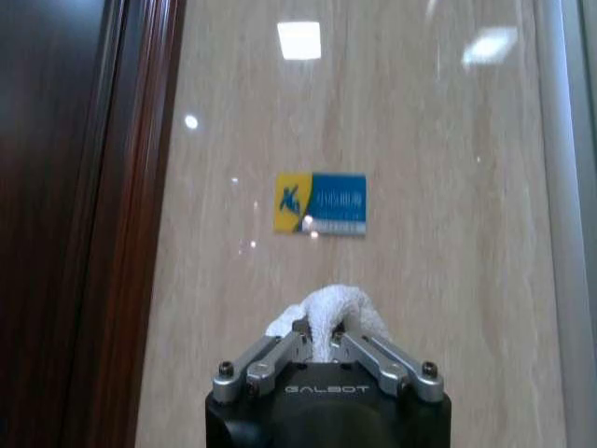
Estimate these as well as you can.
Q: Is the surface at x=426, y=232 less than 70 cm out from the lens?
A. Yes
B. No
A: A.
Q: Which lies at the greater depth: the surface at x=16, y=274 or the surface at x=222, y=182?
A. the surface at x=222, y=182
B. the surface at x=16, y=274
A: B.
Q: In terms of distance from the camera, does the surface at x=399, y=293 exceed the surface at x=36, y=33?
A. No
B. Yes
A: A.
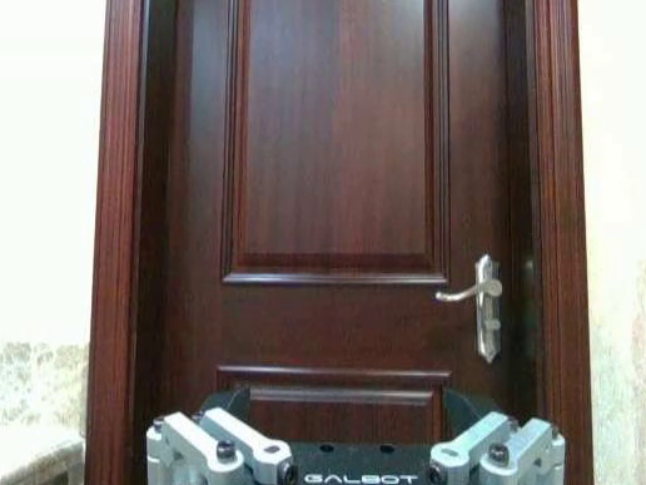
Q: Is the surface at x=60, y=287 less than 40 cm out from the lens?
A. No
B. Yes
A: A.
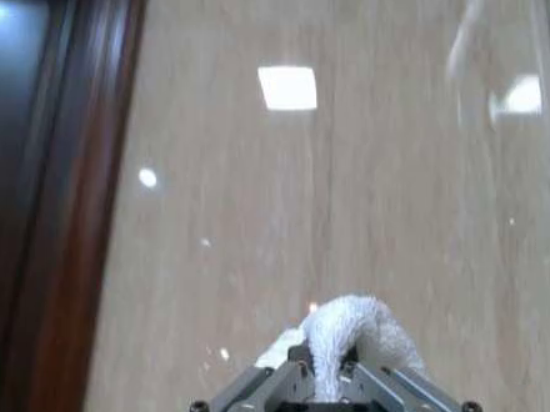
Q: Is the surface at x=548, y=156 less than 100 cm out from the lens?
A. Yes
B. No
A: A.
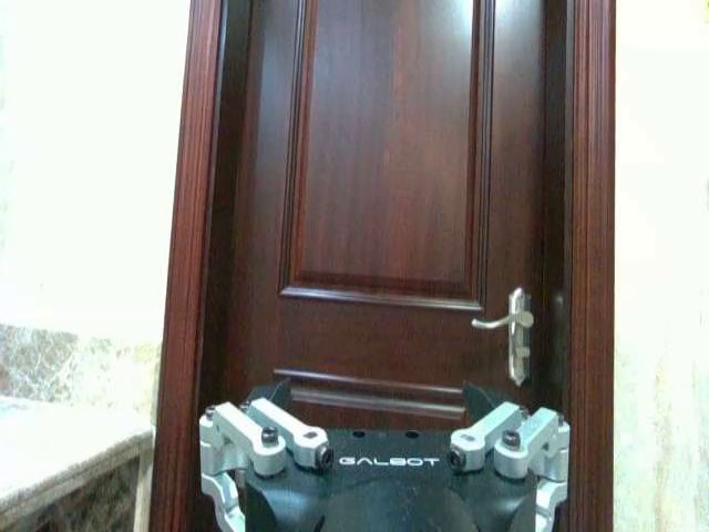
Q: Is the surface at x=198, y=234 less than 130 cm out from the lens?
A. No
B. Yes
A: B.
